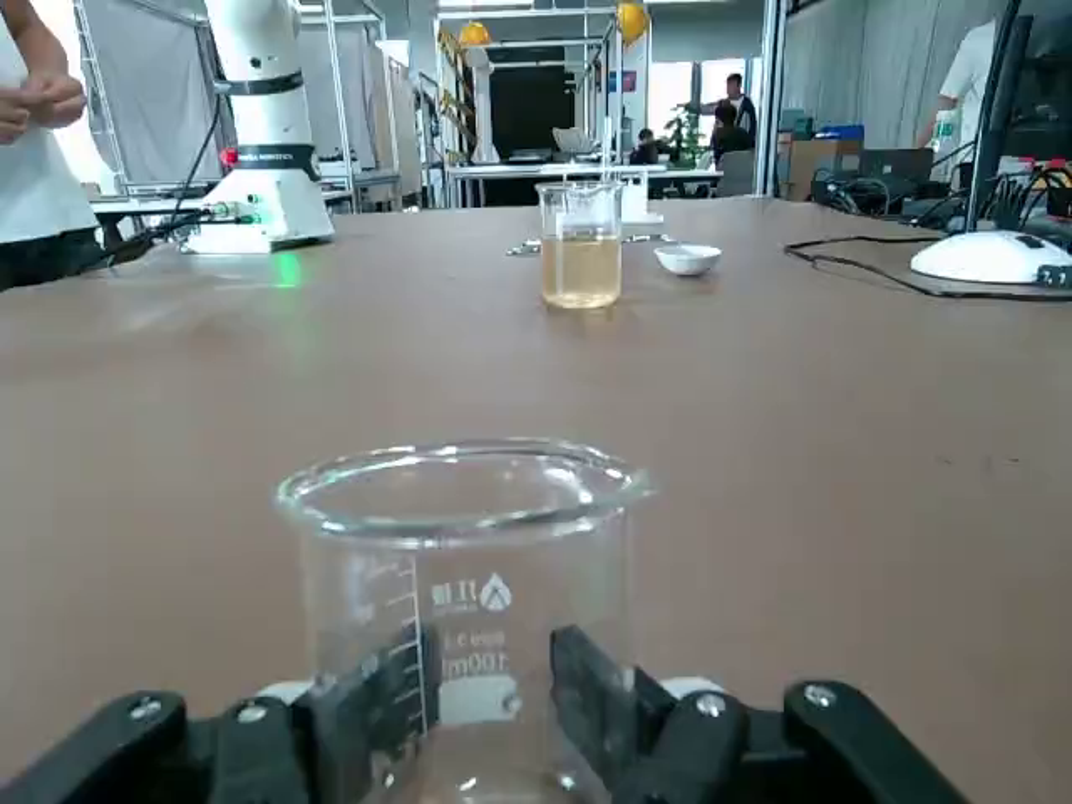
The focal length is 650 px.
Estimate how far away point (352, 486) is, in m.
0.128
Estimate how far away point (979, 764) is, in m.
0.139
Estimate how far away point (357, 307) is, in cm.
59.2
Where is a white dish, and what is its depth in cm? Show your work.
Pixel: (687, 260)
Opposite edges: (659, 259), (719, 259)
Size in the image = 719 - 659 = 60 px
Physical size ≈ 6.0 cm
Depth = focal length · physical size / size in the image = 650 · 6.0 / 60 = 65.0 cm
